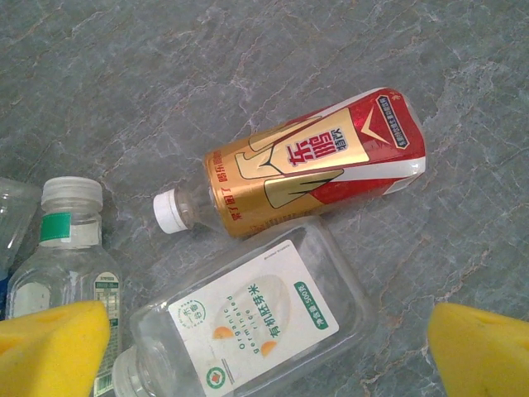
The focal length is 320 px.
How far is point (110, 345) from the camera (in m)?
0.217
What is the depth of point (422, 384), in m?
0.220
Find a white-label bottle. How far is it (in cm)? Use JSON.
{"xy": [249, 323], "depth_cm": 19.2}
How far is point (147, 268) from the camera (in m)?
0.259
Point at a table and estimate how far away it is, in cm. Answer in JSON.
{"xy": [166, 67], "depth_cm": 30.6}
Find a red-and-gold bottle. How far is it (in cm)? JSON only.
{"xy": [314, 165], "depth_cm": 19.9}
